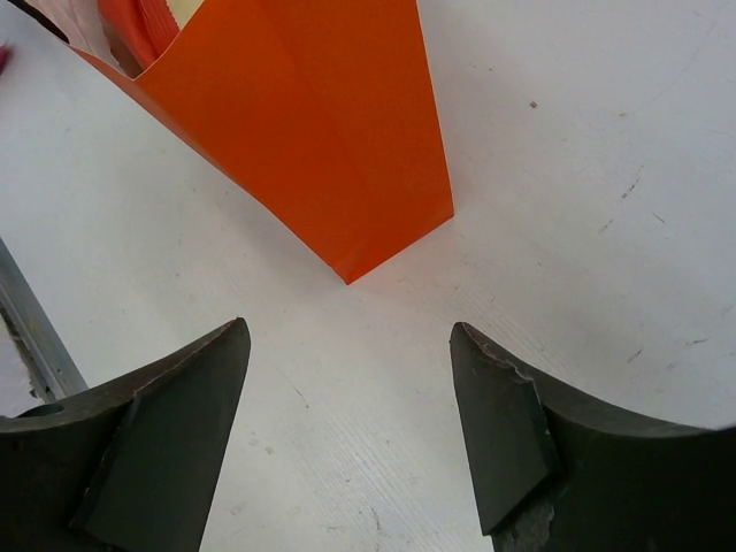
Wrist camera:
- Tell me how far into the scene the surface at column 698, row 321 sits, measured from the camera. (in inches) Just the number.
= 12.9
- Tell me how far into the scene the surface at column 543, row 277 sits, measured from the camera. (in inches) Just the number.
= 14.2
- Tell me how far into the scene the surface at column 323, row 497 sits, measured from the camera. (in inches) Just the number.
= 13.9
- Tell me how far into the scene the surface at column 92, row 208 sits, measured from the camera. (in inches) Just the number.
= 19.0
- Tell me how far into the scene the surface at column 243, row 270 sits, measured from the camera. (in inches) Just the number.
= 16.6
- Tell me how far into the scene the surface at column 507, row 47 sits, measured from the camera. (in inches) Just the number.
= 16.6
